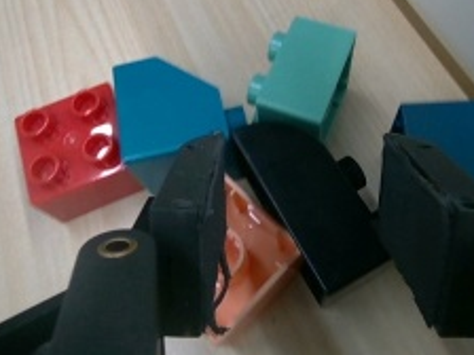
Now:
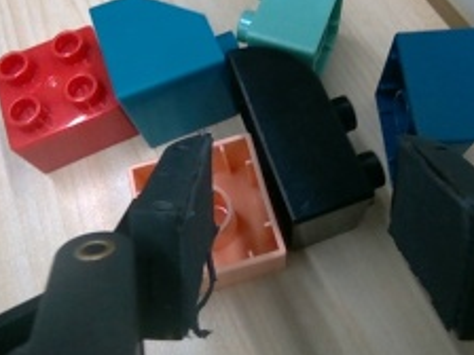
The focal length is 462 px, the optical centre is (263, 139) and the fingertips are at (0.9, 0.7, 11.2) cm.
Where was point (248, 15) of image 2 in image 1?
[259, 79]
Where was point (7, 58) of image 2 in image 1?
[29, 114]
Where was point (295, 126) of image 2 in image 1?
[302, 196]
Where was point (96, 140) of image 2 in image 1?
[110, 193]
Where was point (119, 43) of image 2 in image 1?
[135, 107]
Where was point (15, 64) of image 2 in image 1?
[37, 120]
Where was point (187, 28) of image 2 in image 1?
[200, 96]
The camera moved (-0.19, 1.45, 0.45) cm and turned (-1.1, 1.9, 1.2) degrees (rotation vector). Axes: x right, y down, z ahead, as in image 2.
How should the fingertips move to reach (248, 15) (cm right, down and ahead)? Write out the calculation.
Same point in image 1: (259, 79)
Lens distortion: small
Without the rotation = (259, 79) rotated by (1.1, -1.9, -1.2) degrees = (242, 70)
Shift in y = 70 − 15 = 55 px
Pixels from centre = 70 − 139 = -69 px
Depth = (focal length × move down − pixels from centre × move ahead) / shift = (462 × 1.45 − (-69) × 0.45) / 55 = (669.9 − (-31.05)) / 55 = 700.95 / 55 = 12.7 cm
Right of the camera = (x − centre x) × depth / focal length = (248 − 263) × 12.7 / 462 = -0.4 cm
Down from the camera = (y − centre y) × depth / focal length = (15 − 139) × 12.7 / 462 = -3.4 cm
Offset = (right, down, depth) − fingertips = (-0.4, -3.4, 12.7) − (0.9, 0.7, 11.2) = (-1.3, -4.1, 1.5) cm
Between the fingers? no
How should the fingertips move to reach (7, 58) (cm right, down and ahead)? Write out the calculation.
Same point in image 1: (29, 114)
Lens distortion: small
Without the rotation = (29, 114) rotated by (1.1, -1.9, -1.2) degrees = (9, 110)
Shift in y = 110 − 58 = 52 px
Pixels from centre = 110 − 139 = -29 px
Depth = (focal length × move down − pixels from centre × move ahead) / shift = (462 × 1.45 − (-29) × 0.45) / 52 = (669.9 − (-13.05)) / 52 = 682.95 / 52 = 13.1 cm
Right of the camera = (x − centre x) × depth / focal length = (7 − 263) × 13.1 / 462 = -7.3 cm
Down from the camera = (y − centre y) × depth / focal length = (58 − 139) × 13.1 / 462 = -2.3 cm
Offset = (right, down, depth) − fingertips = (-7.3, -2.3, 13.1) − (0.9, 0.7, 11.2) = (-8.2, -3.0, 1.9) cm
Between the fingers? no
